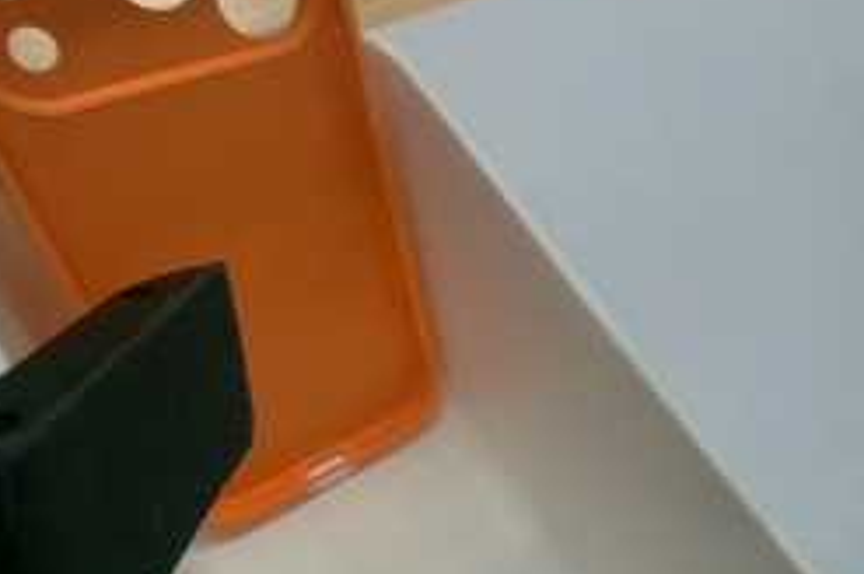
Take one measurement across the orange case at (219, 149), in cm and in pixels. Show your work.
Physical span ≈ 7.5 cm
Endpoints: (39, 244), (361, 75)
Span in pixels = √((361 − 39)² + (244 − 75)²) = 364 px
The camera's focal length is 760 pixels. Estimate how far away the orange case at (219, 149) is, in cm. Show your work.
Depth = focal length × physical span ÷ span in pixels = 760 × 7.5 ÷ 364 = 15.7 cm
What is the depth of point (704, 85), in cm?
33.1
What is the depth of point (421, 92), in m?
0.166
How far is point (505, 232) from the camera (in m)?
0.160
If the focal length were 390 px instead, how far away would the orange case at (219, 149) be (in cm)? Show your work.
Depth = focal length × physical span ÷ span in pixels = 390 × 7.5 ÷ 364 = 8.0 cm
